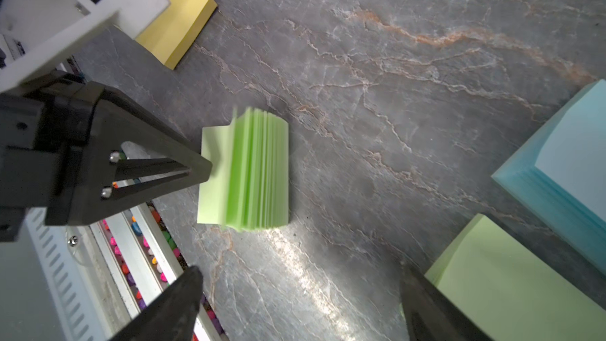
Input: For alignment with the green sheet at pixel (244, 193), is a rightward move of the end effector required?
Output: No
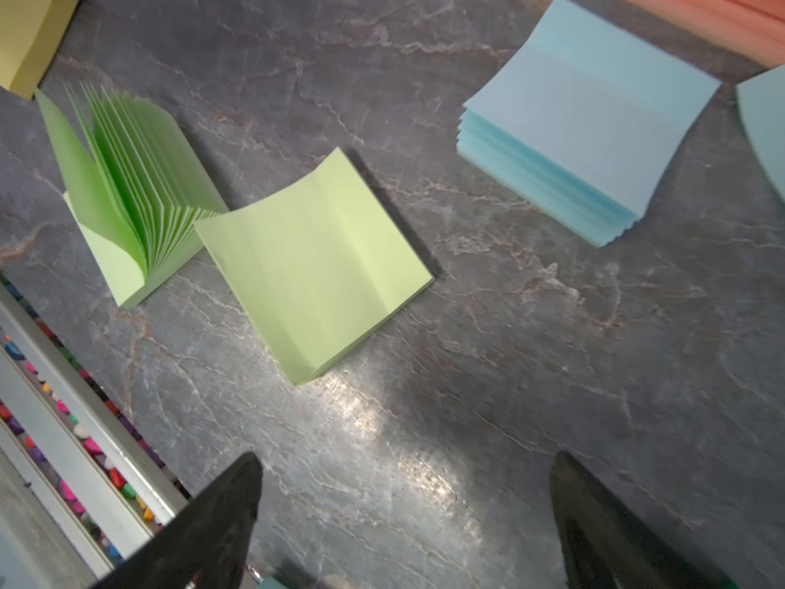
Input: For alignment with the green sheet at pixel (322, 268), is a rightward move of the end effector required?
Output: No
